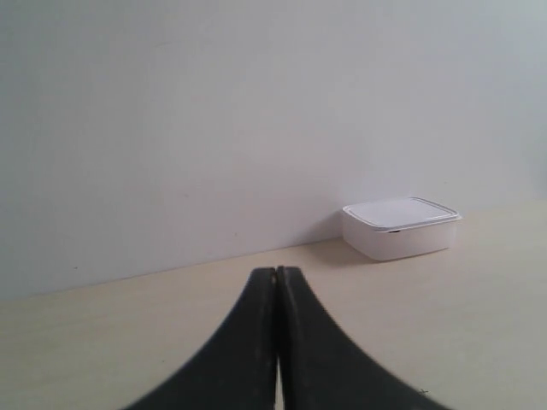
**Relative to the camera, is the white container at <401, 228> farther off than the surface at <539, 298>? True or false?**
True

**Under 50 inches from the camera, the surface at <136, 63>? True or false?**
True

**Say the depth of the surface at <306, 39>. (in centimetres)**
Roughly 68.0 centimetres

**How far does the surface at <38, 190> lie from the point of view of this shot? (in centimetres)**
Roughly 59.9 centimetres

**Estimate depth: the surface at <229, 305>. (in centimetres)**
Roughly 58.5 centimetres

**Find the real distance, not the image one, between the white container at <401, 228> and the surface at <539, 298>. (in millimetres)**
Roughly 206 millimetres

